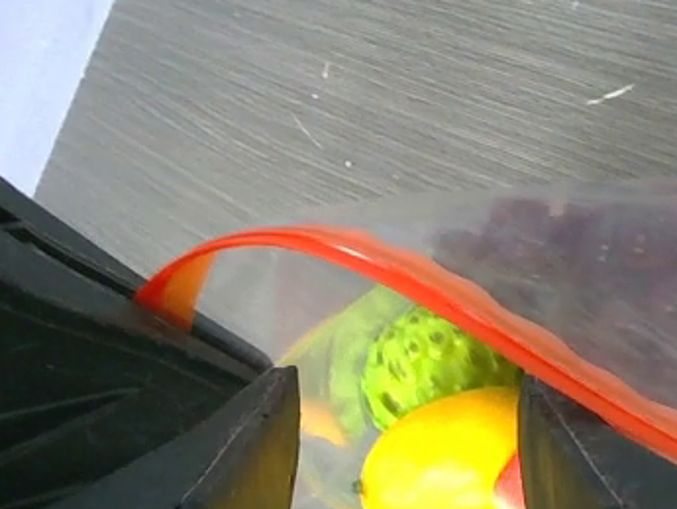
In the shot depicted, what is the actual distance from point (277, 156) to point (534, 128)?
0.175 m

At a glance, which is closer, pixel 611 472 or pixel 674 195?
pixel 611 472

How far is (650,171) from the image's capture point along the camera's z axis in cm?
35.3

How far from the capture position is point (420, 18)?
17.83 inches

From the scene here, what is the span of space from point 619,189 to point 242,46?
0.953 feet

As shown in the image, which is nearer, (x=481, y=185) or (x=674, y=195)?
(x=674, y=195)

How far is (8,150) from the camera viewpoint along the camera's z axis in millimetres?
683

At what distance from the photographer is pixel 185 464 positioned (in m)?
0.098

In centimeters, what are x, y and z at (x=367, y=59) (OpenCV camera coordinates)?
(1.9, -11.7, 47.1)

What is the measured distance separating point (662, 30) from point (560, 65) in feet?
0.172

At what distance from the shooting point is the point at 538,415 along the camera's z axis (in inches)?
4.79

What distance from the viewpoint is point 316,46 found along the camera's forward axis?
49.8 cm

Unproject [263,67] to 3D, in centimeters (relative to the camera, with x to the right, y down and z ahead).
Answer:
(-4.8, -12.3, 52.4)

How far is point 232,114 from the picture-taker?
534mm

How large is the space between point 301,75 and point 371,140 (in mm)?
78

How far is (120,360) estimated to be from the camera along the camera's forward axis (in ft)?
0.435

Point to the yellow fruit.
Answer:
[438, 474]

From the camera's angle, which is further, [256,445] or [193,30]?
[193,30]
